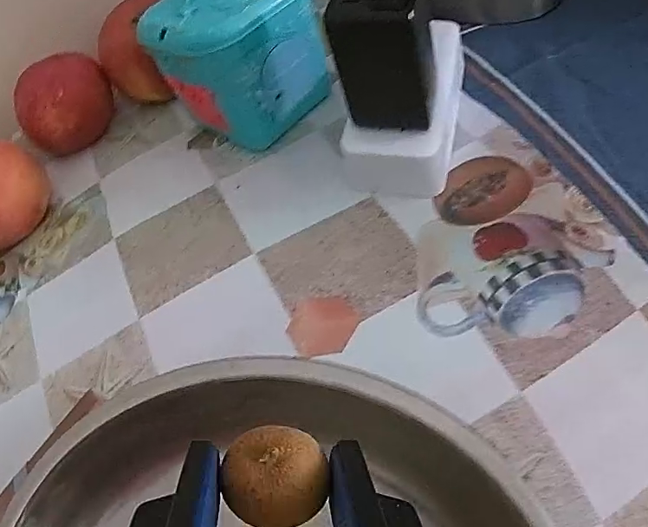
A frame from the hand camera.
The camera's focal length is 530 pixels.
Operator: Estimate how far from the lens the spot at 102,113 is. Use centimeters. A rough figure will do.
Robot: 34 centimeters from the camera.
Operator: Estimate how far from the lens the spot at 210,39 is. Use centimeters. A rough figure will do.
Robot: 24 centimeters from the camera.
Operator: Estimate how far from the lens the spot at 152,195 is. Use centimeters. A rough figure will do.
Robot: 30 centimeters from the camera.
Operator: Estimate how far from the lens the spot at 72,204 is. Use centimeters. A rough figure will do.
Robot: 32 centimeters from the camera.
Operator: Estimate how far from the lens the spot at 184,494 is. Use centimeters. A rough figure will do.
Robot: 9 centimeters from the camera.
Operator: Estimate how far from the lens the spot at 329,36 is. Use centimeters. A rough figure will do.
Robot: 21 centimeters from the camera.
